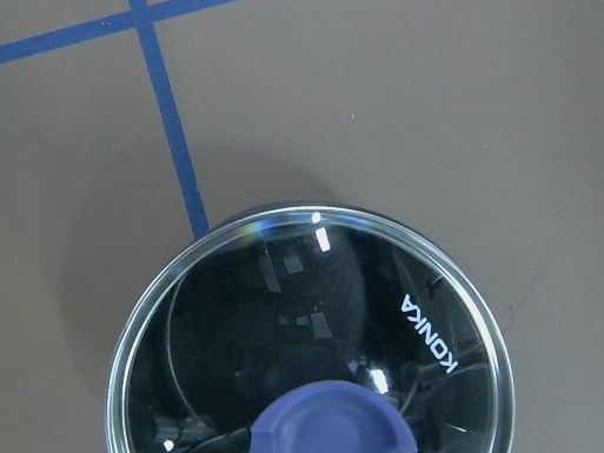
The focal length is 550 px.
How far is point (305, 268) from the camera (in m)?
0.260
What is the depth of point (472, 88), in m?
0.323
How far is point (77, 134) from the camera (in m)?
0.317
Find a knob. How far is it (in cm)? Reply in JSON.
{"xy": [336, 425], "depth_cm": 18.4}
